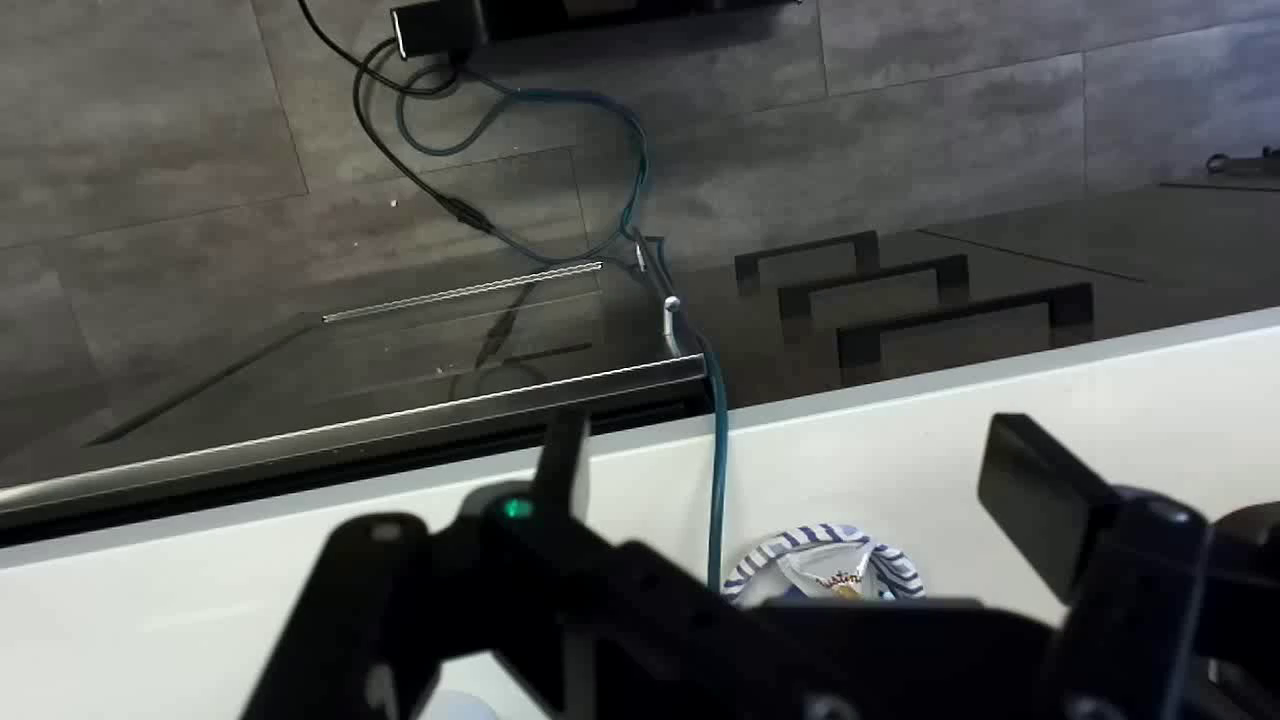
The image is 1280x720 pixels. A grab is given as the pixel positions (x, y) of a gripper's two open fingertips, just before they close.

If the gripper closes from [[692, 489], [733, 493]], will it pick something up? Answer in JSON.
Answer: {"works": true}

